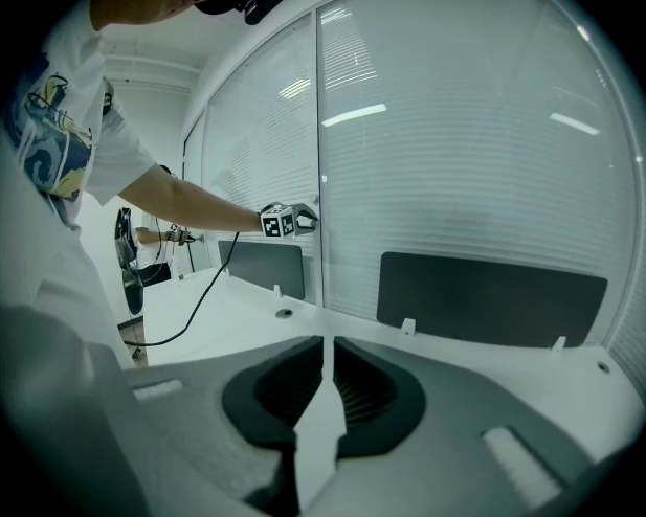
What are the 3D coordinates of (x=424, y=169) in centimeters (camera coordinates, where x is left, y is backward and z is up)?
(-27.9, -35.6, 24.7)

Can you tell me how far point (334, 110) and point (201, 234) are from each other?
4.940ft

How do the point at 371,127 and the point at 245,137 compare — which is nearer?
the point at 371,127

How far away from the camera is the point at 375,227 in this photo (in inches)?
18.58

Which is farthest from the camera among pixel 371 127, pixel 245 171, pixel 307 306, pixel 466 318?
pixel 245 171

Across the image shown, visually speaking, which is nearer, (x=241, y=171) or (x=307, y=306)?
(x=307, y=306)

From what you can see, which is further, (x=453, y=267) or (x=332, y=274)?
(x=332, y=274)

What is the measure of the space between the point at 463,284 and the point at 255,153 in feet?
3.262

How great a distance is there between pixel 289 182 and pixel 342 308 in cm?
54.3

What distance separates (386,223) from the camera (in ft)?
1.476

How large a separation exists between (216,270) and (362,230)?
3.938 feet

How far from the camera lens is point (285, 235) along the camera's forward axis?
0.394m

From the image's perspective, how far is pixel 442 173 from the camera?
33.2 cm

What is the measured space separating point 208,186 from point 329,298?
1282mm

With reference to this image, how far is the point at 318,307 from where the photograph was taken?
0.626 m

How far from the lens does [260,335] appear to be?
0.468 meters

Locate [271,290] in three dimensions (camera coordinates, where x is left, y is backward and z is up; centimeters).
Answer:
(25.7, -76.4, -16.0)

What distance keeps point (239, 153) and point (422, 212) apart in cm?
98.6

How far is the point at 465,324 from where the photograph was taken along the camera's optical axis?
32.9 centimetres

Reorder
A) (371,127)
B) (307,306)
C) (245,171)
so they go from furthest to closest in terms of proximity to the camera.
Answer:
(245,171) > (307,306) > (371,127)

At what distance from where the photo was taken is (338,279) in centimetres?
57.4

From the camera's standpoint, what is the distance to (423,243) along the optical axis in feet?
1.313

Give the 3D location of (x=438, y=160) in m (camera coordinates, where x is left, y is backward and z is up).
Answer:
(-0.310, -0.329, 0.266)
